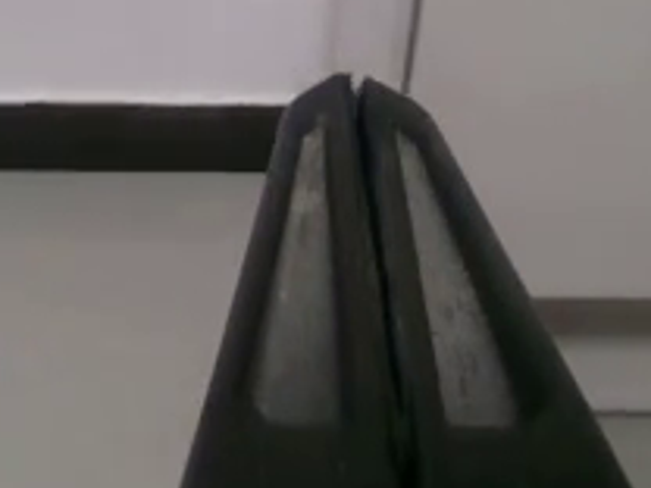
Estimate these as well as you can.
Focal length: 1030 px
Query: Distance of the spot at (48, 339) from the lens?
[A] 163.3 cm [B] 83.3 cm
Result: [B]
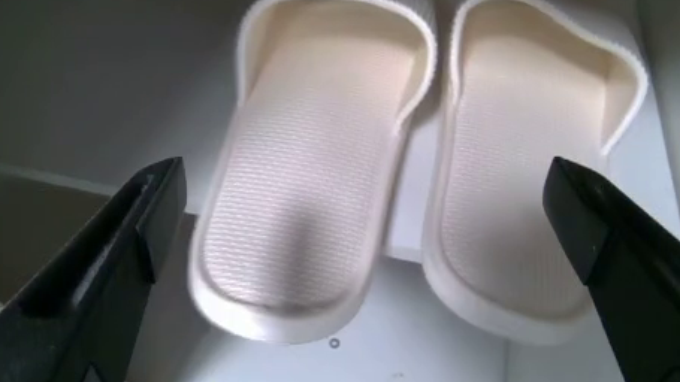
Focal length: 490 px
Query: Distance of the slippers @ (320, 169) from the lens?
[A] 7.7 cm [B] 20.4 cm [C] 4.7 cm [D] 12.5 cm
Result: [B]
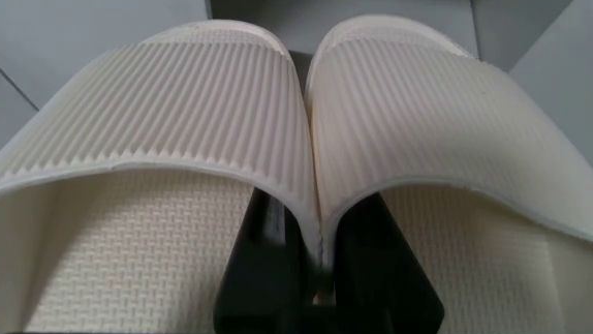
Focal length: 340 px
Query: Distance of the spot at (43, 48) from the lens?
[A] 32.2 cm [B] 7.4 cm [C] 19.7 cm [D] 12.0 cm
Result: [A]
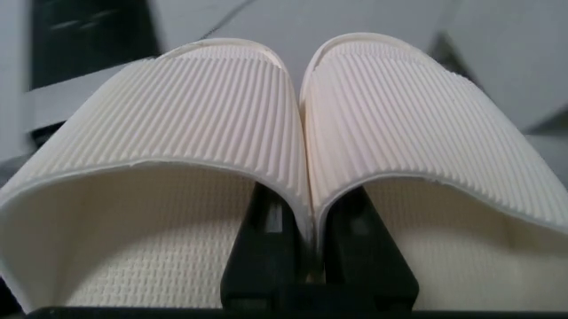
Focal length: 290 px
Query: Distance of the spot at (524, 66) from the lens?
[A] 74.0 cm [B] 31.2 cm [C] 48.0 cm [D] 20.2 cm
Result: [C]
